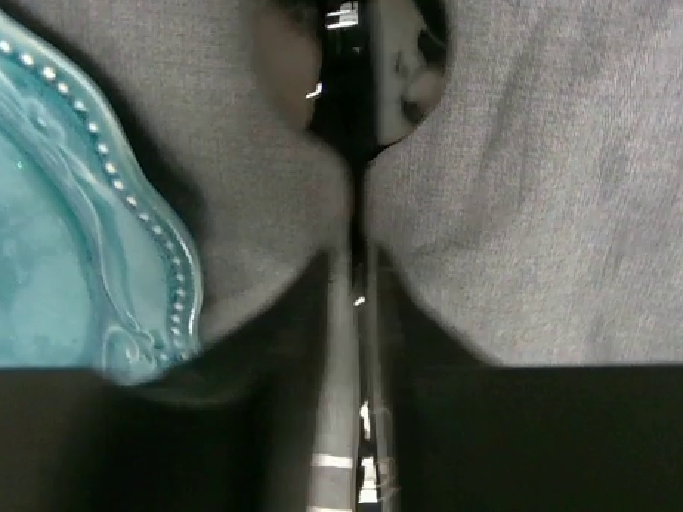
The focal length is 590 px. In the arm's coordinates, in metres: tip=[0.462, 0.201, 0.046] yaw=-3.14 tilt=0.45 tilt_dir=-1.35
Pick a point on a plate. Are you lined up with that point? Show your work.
Plate: pixel (42, 253)
Spot straight below the gripper: (354, 253)
Error right in the picture ≈ -0.088 m
Error up in the picture ≈ -0.004 m
Picture right, in the arm's axes = (cos(yaw), sin(yaw)) = (cos(-3.14), sin(-3.14)) = (-1.000, -0.002)
Picture up, in the arm's axes = (-sin(yaw), cos(yaw)) = (0.002, -1.000)
Move = error right × picture right + error up × picture up = -0.088 × (-1.000, -0.002) + (-0.004) × (0.002, -1.000) = (0.088, 0.004) m
New position = tip + move = (0.462, 0.201) + (0.088, 0.004) = (0.550, 0.205) m
Length of the move = √(0.088² + 0.004²) = 0.088 m
Lined up (within 0.02 m)? 0.088 ≥ 0.02, so no
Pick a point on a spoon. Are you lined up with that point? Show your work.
Spoon: pixel (351, 17)
Spot straight below the gripper: (354, 253)
Error right in the picture ≈ 0.002 m
Error up in the picture ≈ 0.062 m
Picture right, in the arm's axes = (cos(yaw), sin(yaw)) = (cos(-3.14), sin(-3.14)) = (-1.000, -0.002)
Picture up, in the arm's axes = (-sin(yaw), cos(yaw)) = (0.002, -1.000)
Move = error right × picture right + error up × picture up = 0.002 × (-1.000, -0.002) + 0.062 × (0.002, -1.000) = (-0.002, -0.062) m
New position = tip + move = (0.462, 0.201) + (-0.002, -0.062) = (0.460, 0.139) m
Length of the move = √((-0.002)² + (-0.062)²) = 0.062 m
Lined up (within 0.02 m)? 0.062 ≥ 0.02, so no
